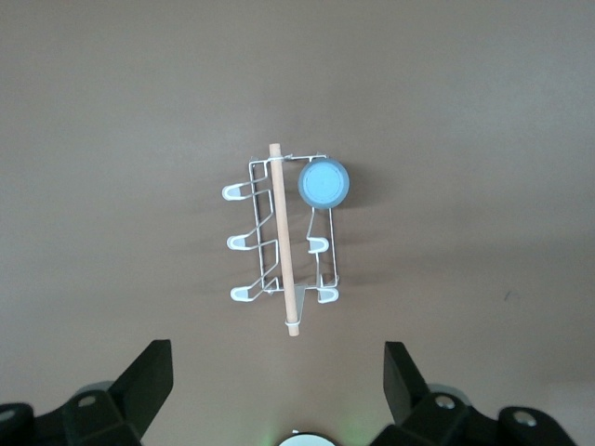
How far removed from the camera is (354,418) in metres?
0.684

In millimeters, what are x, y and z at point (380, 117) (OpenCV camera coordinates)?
(132, -180, 591)

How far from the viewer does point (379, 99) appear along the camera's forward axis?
23.10 inches

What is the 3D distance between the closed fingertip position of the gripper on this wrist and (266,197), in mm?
479

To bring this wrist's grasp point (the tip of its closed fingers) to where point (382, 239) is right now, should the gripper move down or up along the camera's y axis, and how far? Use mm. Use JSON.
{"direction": "up", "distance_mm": 41}

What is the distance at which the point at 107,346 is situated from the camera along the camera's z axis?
2.272 feet

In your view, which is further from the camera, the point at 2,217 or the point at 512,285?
the point at 2,217

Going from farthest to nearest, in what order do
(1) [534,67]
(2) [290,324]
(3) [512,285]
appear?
(3) [512,285], (1) [534,67], (2) [290,324]

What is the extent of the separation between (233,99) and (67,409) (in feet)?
1.870

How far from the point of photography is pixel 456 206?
60.7cm

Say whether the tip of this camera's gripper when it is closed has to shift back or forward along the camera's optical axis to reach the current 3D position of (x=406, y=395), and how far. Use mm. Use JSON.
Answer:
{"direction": "back", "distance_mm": 45}

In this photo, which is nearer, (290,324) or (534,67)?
(290,324)

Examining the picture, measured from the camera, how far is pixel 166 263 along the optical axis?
65.7cm

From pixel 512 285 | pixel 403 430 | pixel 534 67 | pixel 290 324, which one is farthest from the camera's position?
pixel 512 285

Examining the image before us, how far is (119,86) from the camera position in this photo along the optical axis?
0.611 meters

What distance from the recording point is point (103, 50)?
1.977ft

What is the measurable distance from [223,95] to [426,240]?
0.423 meters

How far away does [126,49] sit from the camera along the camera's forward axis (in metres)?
0.600

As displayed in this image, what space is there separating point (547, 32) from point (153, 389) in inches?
27.85

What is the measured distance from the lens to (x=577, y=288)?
0.616 meters

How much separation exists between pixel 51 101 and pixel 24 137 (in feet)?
0.271

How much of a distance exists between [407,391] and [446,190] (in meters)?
0.542

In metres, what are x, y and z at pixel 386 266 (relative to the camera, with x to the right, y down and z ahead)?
(0.150, 0.069, 0.632)

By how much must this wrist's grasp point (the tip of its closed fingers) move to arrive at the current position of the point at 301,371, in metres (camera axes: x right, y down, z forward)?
(0.013, 0.209, 0.511)

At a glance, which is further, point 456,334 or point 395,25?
point 456,334

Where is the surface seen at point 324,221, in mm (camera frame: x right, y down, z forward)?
(42, -9, 625)

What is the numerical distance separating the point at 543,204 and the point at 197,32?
0.641 meters
